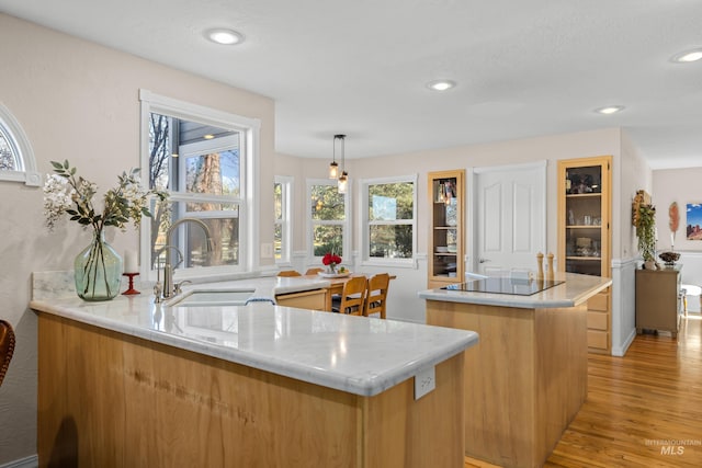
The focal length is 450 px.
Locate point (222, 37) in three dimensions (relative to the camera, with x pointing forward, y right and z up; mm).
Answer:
(2541, -731, 1114)

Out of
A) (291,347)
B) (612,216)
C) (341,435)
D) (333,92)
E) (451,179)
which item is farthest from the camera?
(451,179)

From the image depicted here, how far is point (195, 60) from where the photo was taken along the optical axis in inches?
113

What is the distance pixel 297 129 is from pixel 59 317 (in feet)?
10.3

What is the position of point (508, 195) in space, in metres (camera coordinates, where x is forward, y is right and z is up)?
(5.45, 1.91, 0.47)

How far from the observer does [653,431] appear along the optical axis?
9.52ft

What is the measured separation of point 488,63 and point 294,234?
4016 millimetres

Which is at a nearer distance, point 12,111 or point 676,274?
point 12,111

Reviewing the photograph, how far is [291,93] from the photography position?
357 cm

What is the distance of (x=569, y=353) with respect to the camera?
2959 mm

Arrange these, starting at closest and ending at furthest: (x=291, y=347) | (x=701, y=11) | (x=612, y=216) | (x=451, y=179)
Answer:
(x=291, y=347) → (x=701, y=11) → (x=612, y=216) → (x=451, y=179)

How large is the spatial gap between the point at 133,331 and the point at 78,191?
3.66 feet

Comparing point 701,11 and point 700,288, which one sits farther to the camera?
point 700,288

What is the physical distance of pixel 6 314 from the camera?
7.41ft

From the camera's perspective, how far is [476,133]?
4988mm

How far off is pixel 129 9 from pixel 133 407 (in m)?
1.89

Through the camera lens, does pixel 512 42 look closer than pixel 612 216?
Yes

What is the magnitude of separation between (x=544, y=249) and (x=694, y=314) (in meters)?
3.93

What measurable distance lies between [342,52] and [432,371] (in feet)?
7.03

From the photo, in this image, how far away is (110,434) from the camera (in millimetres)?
1858

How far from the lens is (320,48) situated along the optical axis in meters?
2.71

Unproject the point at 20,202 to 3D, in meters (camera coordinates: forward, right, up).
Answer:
(2.29, -1.69, 0.16)

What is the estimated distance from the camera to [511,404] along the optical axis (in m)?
2.43
